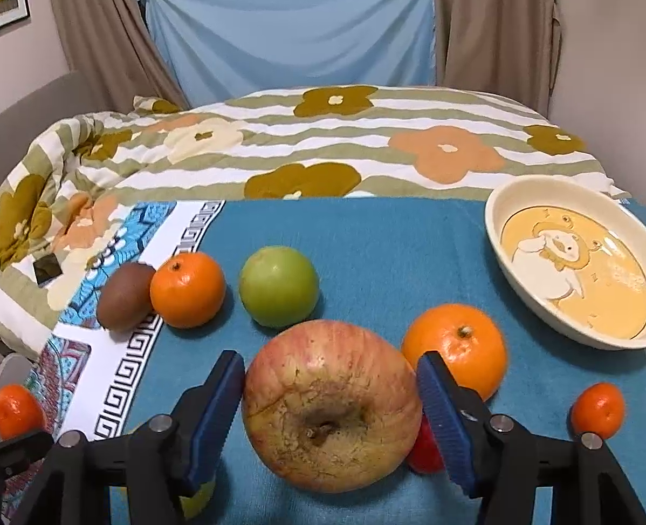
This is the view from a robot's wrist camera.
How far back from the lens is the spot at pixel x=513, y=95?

118.3 cm

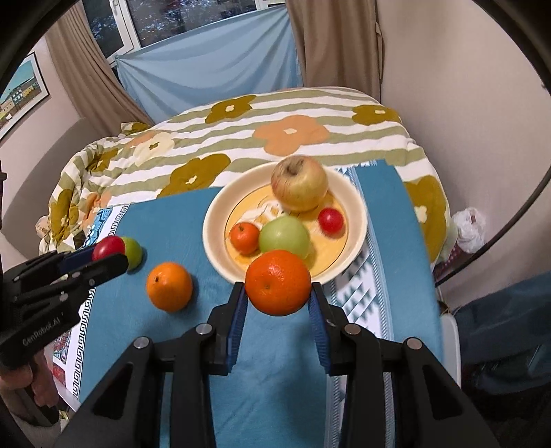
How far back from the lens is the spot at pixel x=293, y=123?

76.9 cm

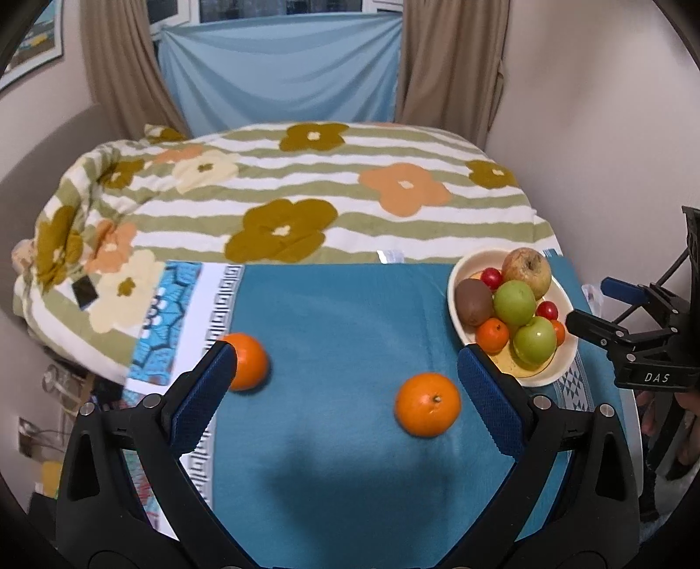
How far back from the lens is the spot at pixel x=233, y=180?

80.9 cm

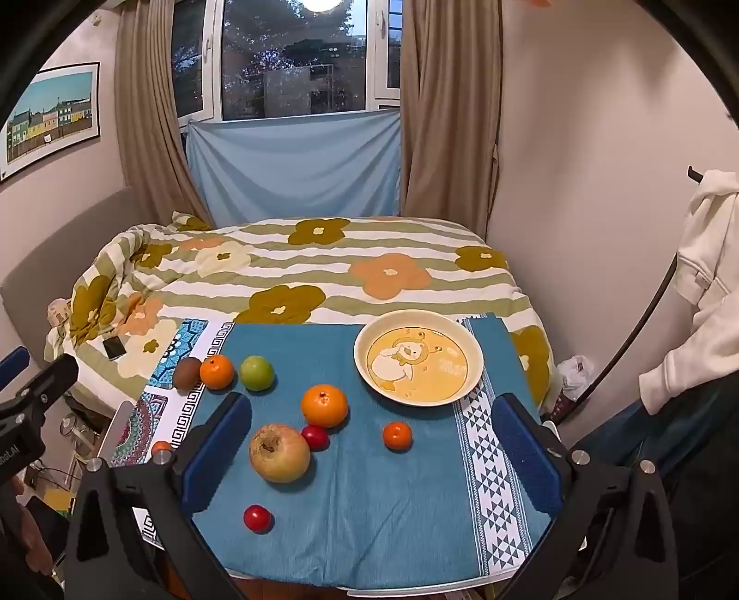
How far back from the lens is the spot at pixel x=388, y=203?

163.6 cm

